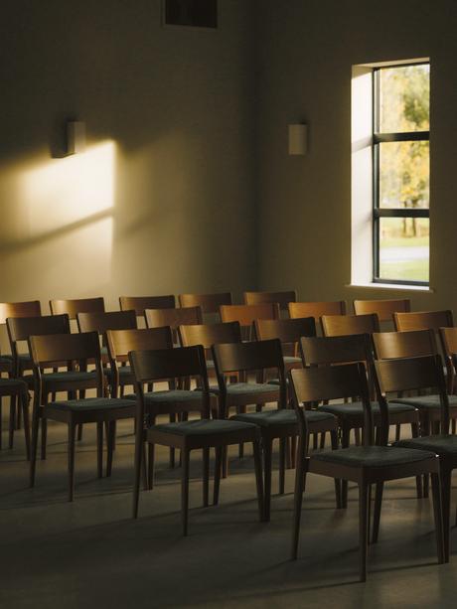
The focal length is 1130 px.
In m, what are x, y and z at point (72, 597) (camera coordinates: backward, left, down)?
(-4.38, 0.61, 1.13)

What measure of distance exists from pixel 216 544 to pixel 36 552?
803 mm

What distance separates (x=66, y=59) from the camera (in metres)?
10.1

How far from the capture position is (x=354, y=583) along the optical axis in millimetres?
4531

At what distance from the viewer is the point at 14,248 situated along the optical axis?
998 centimetres

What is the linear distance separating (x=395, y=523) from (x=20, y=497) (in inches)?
79.5

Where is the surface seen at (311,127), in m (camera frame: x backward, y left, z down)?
(-10.79, -0.79, -1.69)

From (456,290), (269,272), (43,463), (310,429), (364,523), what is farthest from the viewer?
(269,272)

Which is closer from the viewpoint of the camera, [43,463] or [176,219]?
[43,463]

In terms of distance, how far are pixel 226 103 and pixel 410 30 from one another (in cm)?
214

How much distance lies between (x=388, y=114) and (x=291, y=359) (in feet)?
11.2

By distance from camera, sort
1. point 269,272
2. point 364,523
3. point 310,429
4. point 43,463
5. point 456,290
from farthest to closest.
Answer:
point 269,272
point 456,290
point 43,463
point 310,429
point 364,523

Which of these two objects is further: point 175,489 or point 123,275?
point 123,275

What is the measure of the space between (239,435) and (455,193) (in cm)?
466

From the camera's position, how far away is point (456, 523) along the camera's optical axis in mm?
5453

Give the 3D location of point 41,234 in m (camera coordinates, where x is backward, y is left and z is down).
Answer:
(-10.12, 1.68, -0.62)

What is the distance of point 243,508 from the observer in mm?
5793

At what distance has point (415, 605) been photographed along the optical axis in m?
4.26

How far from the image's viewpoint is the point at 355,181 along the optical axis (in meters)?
10.5

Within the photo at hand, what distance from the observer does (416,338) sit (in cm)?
661

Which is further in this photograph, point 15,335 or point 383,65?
point 383,65

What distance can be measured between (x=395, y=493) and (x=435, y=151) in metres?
4.34

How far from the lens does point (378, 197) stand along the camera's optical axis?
10.6 metres
